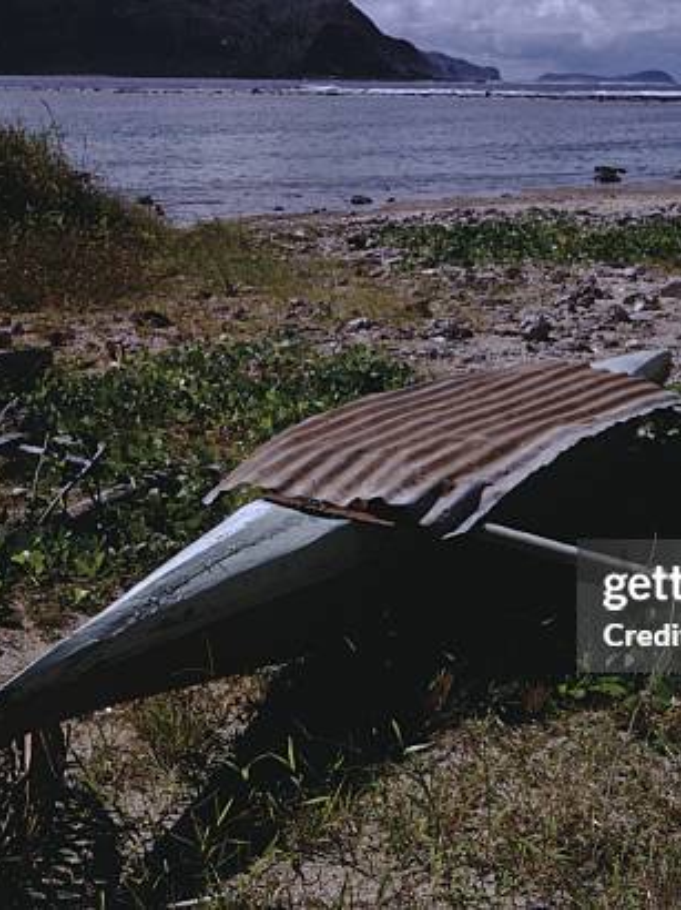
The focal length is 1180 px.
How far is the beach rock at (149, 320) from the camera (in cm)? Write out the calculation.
Edge pixels: (131, 317), (172, 323)
True size ~ 38.5 cm
Size in the image = sqrt((172 - 131)**2 + (323 - 317)**2) = 41 px
Depth = focal length * true size / size in the image = 1180 * 38.5 / 41 = 1108.0 cm
